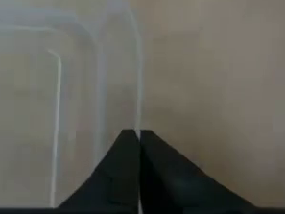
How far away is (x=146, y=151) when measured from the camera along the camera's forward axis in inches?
3.44

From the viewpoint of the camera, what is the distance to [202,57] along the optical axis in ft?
0.39

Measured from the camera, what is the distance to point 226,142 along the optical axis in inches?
4.57

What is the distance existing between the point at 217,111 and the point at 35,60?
0.07 m

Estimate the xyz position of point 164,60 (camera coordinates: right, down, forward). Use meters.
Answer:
(0.008, -0.018, 0.120)

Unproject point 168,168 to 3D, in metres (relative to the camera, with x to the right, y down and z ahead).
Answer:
(0.006, 0.015, 0.077)

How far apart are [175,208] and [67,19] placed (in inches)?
3.57

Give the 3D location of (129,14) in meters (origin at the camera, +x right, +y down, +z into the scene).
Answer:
(-0.005, -0.037, 0.122)

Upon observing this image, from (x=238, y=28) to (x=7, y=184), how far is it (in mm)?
110

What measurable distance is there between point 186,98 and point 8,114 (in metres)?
0.07

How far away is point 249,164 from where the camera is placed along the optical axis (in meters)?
0.12

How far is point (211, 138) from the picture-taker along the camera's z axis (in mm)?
117

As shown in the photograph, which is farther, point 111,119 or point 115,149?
point 111,119

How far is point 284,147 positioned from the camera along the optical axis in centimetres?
11.4

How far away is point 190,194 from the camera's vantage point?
0.214 ft

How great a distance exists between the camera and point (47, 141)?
0.405 ft

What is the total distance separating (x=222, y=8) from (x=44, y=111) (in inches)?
3.15

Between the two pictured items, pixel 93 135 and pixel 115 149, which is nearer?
pixel 115 149

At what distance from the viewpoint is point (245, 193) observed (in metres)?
0.12

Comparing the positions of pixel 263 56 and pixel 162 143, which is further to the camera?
pixel 263 56

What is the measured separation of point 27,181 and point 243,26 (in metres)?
0.10
